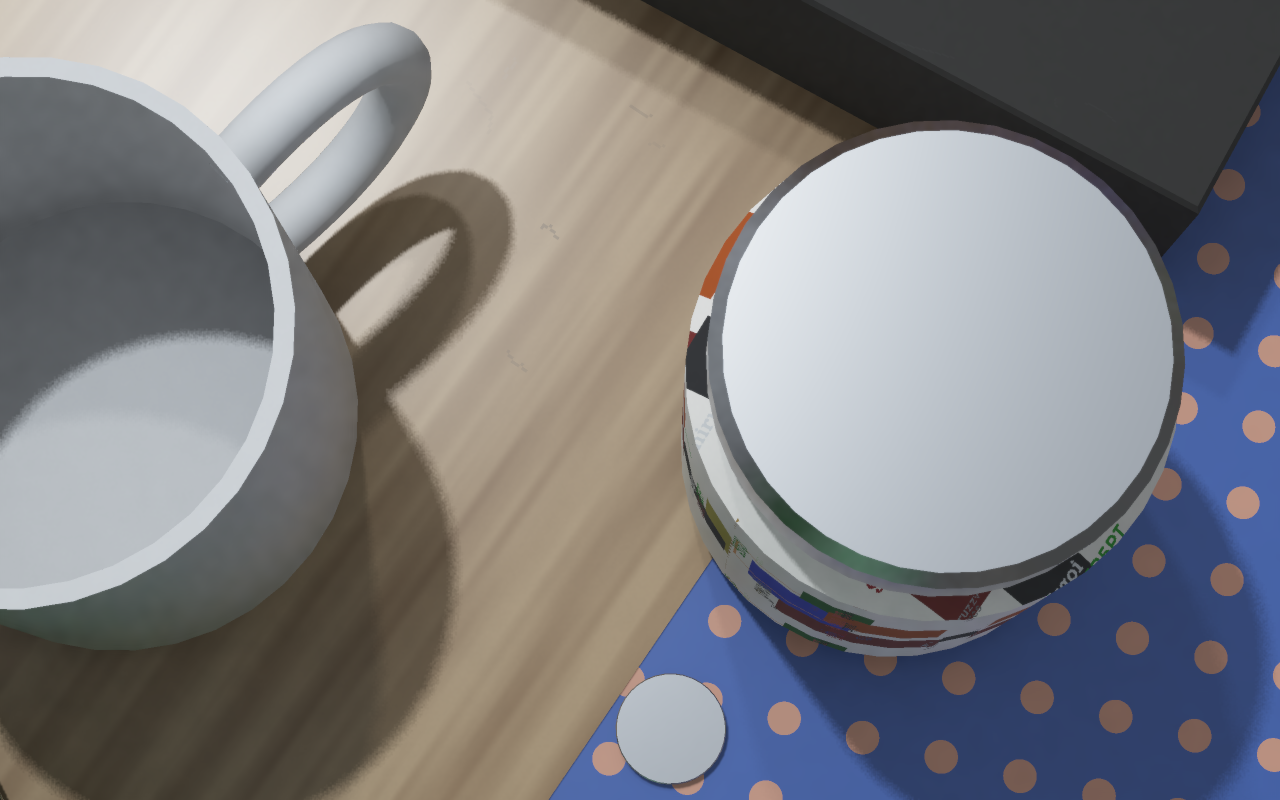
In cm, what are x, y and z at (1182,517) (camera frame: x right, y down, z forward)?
(9.5, 2.1, 45.5)

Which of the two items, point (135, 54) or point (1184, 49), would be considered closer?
point (1184, 49)

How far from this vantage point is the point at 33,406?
456mm

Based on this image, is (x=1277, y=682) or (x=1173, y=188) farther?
(x=1277, y=682)

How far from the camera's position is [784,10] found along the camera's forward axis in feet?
1.420

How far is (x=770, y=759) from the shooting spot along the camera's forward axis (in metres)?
0.449

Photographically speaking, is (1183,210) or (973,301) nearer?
(973,301)

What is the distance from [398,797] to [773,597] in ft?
0.261

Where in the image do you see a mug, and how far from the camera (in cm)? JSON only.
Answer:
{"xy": [175, 338], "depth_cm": 45.7}

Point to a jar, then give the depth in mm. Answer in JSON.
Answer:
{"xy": [927, 386], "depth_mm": 358}

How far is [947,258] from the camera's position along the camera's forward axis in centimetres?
36.1

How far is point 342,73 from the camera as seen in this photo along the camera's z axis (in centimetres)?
39.7

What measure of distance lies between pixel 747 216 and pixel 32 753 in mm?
164

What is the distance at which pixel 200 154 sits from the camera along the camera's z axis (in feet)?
1.293

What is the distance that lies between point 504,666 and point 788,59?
117 mm

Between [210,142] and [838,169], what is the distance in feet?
0.306

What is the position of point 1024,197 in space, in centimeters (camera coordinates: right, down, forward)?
(5.4, -2.8, 36.3)

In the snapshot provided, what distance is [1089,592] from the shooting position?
1.487 feet

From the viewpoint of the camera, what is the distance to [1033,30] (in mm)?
422
